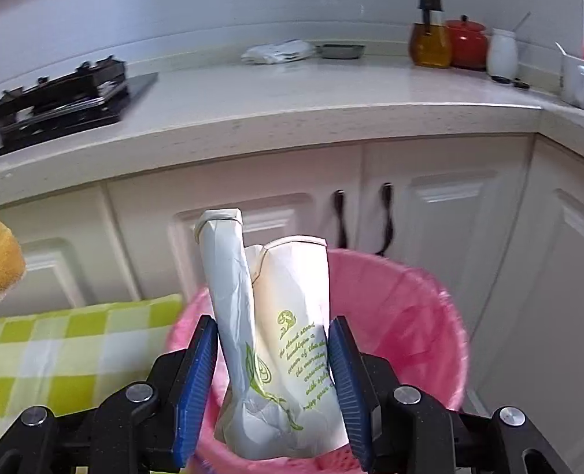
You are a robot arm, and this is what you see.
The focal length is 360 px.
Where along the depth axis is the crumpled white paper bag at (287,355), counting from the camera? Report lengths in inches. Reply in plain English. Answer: It's 4.3 inches away.
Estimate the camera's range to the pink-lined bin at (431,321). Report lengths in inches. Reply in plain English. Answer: The depth is 11.6 inches.
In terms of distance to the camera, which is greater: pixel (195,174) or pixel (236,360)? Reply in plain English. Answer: I think pixel (195,174).
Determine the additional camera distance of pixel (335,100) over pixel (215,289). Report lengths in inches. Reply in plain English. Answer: Something like 9.7 inches.
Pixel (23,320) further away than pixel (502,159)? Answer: no
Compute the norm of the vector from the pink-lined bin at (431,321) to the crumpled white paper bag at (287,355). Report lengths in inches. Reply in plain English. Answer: Roughly 9.0 inches.
